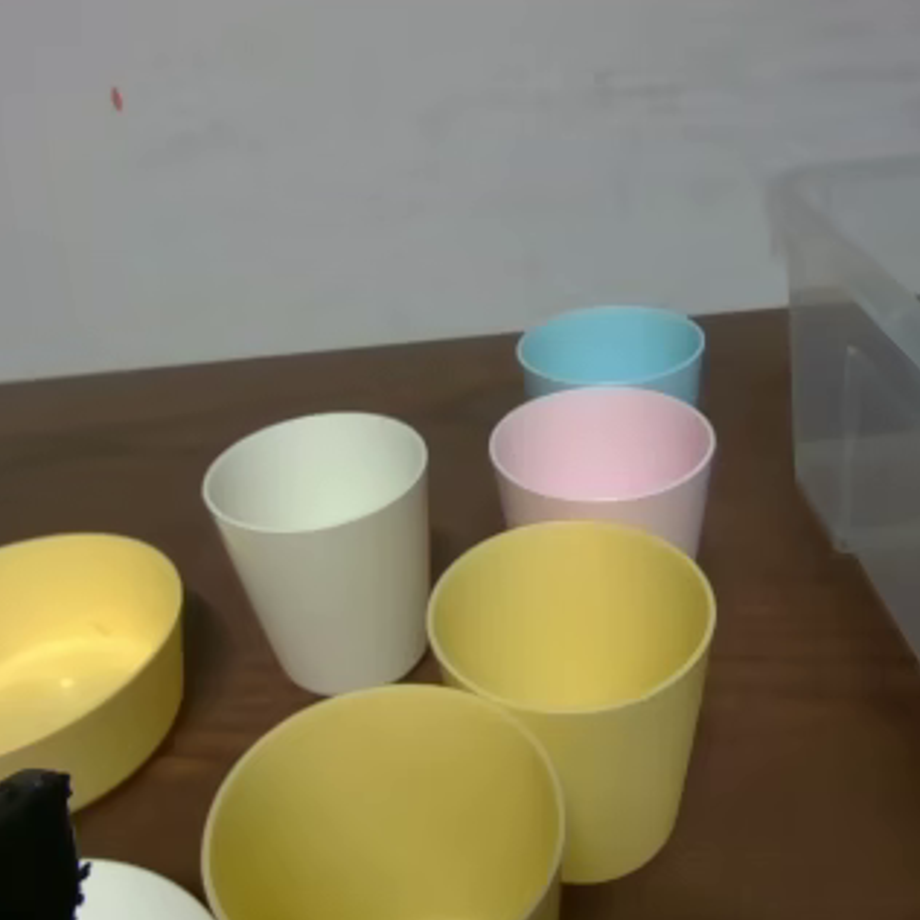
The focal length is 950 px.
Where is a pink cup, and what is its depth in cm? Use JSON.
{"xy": [601, 449], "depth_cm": 35.6}
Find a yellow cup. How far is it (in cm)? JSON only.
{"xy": [388, 813], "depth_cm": 24.2}
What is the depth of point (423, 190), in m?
0.565
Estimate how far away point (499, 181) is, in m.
0.564
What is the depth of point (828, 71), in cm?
53.7
